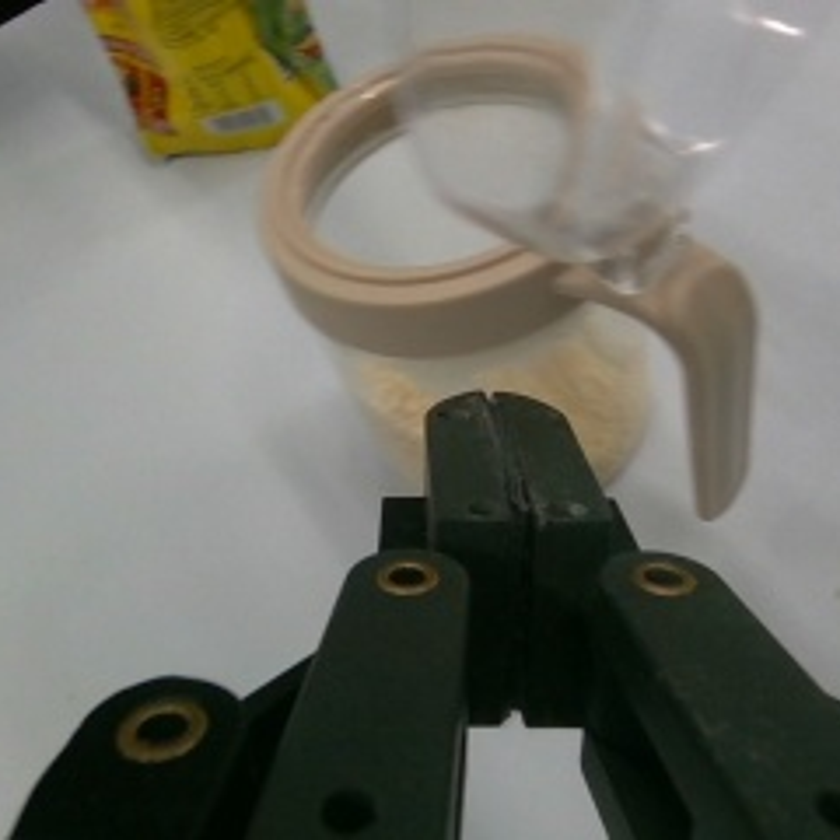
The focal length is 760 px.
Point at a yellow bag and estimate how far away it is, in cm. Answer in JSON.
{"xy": [215, 61], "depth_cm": 29.1}
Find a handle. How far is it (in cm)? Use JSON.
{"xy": [694, 306], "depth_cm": 12.2}
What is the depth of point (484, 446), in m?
0.098
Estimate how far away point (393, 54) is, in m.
0.353
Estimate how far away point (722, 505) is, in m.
0.163
